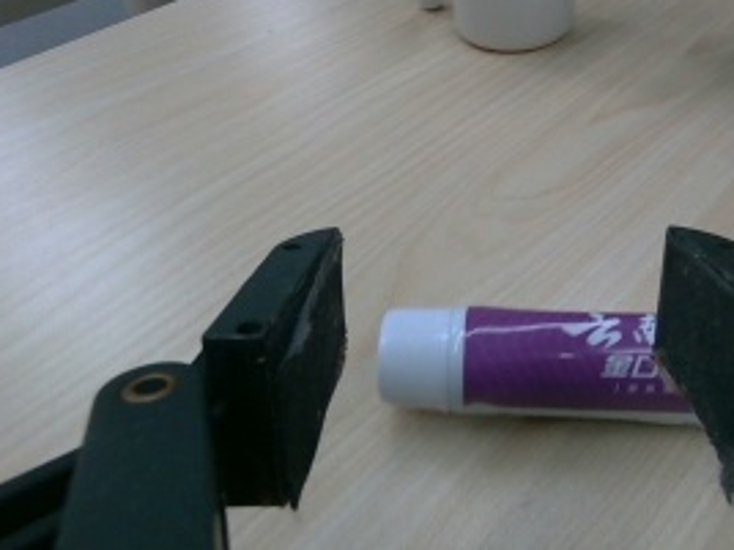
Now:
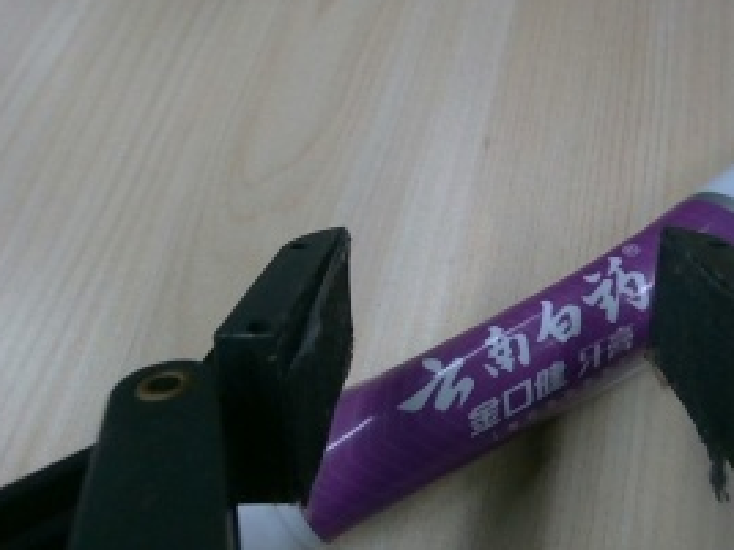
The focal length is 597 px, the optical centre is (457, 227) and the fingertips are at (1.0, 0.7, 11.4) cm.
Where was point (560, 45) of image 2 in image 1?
out of view
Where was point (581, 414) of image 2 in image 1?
[655, 435]
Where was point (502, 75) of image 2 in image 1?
[712, 208]
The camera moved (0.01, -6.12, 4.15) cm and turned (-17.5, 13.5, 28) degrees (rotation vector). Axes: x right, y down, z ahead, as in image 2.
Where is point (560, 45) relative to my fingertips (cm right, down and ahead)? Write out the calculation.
In image 1: out of view, so can't triangulate
Depth: about 18.6 cm
Right of the camera = (x - centre x) * depth / focal length = (560 - 457) * 18.6 / 597 = 3.2 cm
Down from the camera = (y - centre y) * depth / focal length = (45 - 227) * 18.6 / 597 = -5.7 cm
Offset = (right, down, depth) - fingertips = (3.2, -5.7, 18.6) - (1.0, 0.7, 11.4) = (2.2, -6.4, 7.2) cm
Between the fingers? no
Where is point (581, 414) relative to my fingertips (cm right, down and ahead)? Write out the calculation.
In image 1: (655, 435)
Lens distortion: small
Corrected for the turn = (655, 435) rotated by (17.5, -13.5, -28) degrees = (533, 172)
Parallax in y = 172 - 414 = -242 px
Pixels from centre = 172 - 227 = -55 px
Depth = (focal length * move down - pixels from centre * move ahead) / parallax = (597 * (-6.12) - (-55) * 4.15) / (-242) = (-3653.64 - (-228.25)) / (-242) = -3425.39 / (-242) = 14.2 cm
Right of the camera = (x - centre x) * depth / focal length = (581 - 457) * 14.2 / 597 = 2.9 cm
Down from the camera = (y - centre y) * depth / focal length = (414 - 227) * 14.2 / 597 = 4.4 cm
Offset = (right, down, depth) - fingertips = (2.9, 4.4, 14.2) - (1.0, 0.7, 11.4) = (1.9, 3.7, 2.8) cm
Between the fingers? no
